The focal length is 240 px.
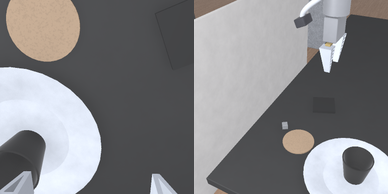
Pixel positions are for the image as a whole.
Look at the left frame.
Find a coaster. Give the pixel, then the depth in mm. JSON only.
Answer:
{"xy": [43, 22], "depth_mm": 336}

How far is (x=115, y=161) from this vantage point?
16.47 inches

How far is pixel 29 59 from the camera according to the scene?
14.24 inches

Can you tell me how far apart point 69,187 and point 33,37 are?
0.874 feet

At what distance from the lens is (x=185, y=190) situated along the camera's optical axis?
16.96 inches

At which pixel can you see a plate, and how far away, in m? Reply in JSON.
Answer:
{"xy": [14, 111], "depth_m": 0.393}

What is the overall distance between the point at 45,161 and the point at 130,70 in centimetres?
22.2

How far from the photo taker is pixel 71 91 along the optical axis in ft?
1.17

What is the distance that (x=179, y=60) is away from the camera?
1.090ft

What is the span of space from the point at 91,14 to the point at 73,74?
0.09 meters

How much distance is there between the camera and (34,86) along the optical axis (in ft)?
1.19

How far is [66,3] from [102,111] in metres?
0.17

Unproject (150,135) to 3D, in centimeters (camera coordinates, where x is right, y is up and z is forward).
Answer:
(9.0, -6.4, 39.3)

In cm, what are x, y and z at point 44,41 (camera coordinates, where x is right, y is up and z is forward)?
(-7.5, 7.8, 34.6)

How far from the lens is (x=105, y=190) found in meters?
0.45

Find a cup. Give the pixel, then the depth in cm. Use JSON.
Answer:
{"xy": [14, 163], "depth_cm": 40.2}

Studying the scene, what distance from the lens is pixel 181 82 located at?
1.162 ft
